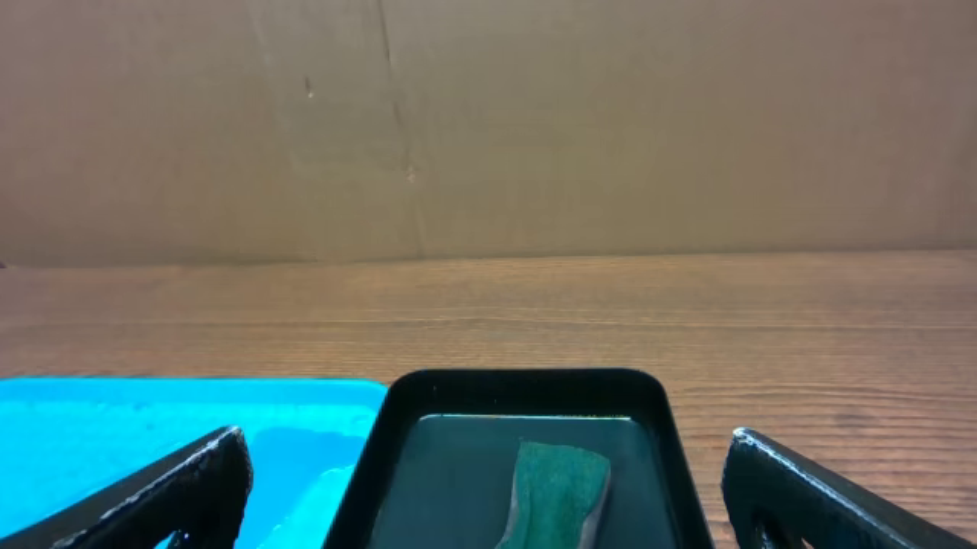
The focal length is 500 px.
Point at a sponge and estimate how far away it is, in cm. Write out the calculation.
Position in the image: (561, 479)
Endpoints: (512, 492), (600, 512)
Apparent size = sqrt((600 - 512)**2 + (512 - 492)**2) = 90 px
True size ~ 4.8 cm
Distance = focal length * true size / apparent size = 500 * 4.8 / 90 = 26.7 cm
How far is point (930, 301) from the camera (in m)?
0.463
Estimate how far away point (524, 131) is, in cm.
56.0
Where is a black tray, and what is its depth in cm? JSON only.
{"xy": [425, 500], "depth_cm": 30.7}
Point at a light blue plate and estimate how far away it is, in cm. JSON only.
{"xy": [86, 427], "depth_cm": 39.8}
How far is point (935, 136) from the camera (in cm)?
51.3
